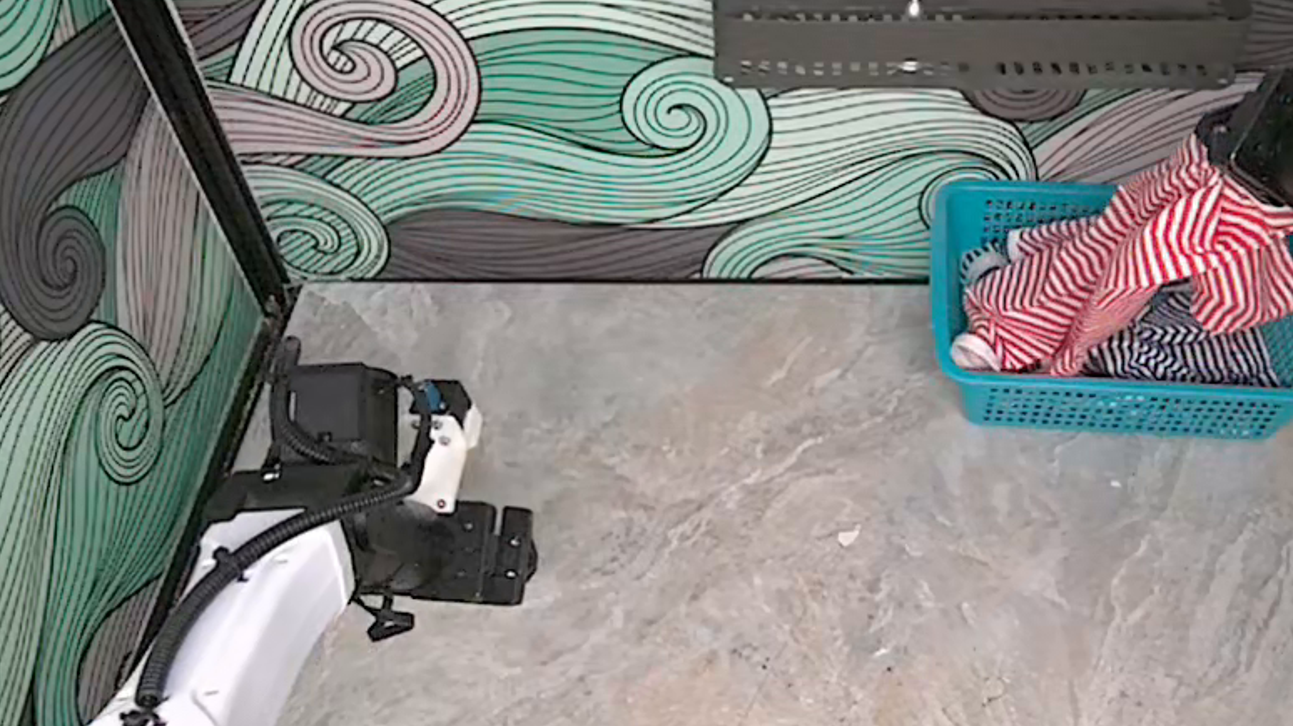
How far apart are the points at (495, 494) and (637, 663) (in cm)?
21.5
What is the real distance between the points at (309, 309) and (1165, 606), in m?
0.863
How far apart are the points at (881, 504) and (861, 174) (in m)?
0.332
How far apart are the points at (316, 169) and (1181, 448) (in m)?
0.859
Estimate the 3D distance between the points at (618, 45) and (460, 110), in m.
0.171
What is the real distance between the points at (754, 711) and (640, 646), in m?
0.108
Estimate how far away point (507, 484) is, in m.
1.091
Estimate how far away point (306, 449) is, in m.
0.695
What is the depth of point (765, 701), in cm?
94.8
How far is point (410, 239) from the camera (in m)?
1.231
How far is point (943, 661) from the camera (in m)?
0.971
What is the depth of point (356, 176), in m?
1.174
